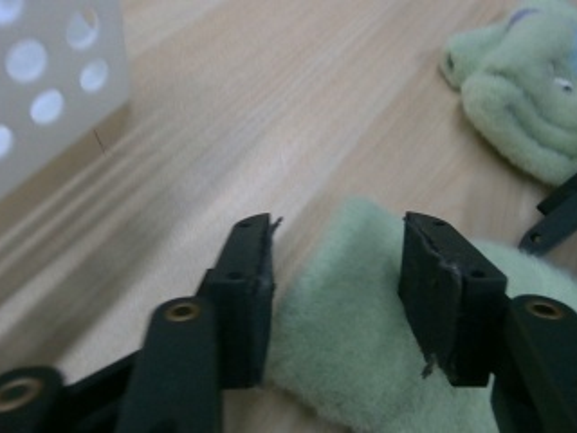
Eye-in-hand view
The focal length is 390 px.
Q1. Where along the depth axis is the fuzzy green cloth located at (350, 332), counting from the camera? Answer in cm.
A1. I'd say 10.8 centimeters.

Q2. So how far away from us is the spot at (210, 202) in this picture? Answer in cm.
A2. 12.3 centimeters, roughly.

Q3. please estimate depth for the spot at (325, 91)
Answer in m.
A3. Looks like 0.155 meters.

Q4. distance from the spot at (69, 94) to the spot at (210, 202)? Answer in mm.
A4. Roughly 46 millimeters in a straight line.

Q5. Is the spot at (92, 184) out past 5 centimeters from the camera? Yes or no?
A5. yes

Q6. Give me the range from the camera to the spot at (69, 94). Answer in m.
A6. About 0.103 meters.

